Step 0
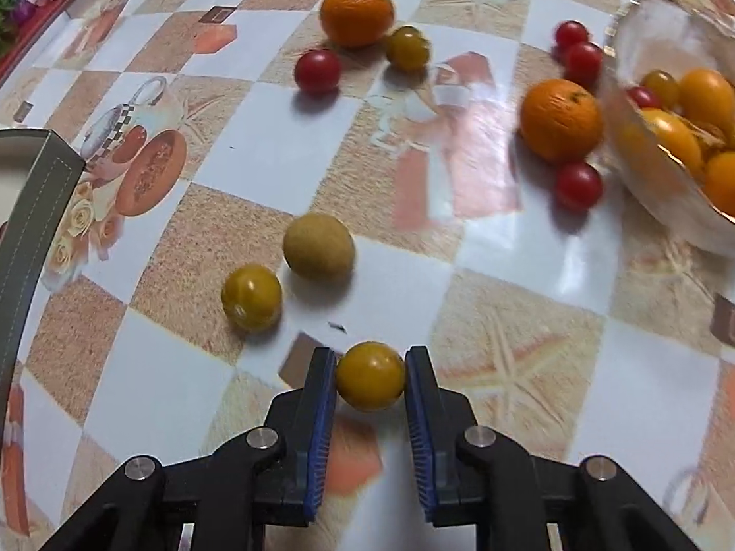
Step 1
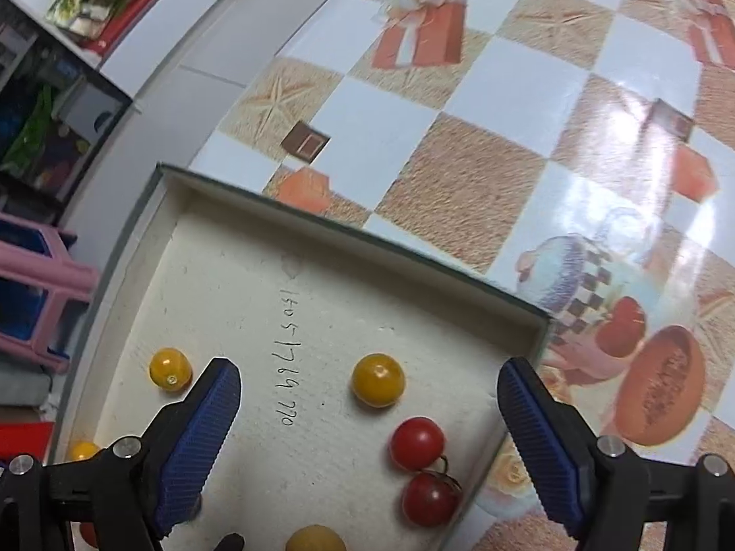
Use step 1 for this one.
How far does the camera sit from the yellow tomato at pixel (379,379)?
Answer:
14.9 centimeters
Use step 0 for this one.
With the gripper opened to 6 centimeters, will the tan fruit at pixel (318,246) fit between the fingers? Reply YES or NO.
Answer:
YES
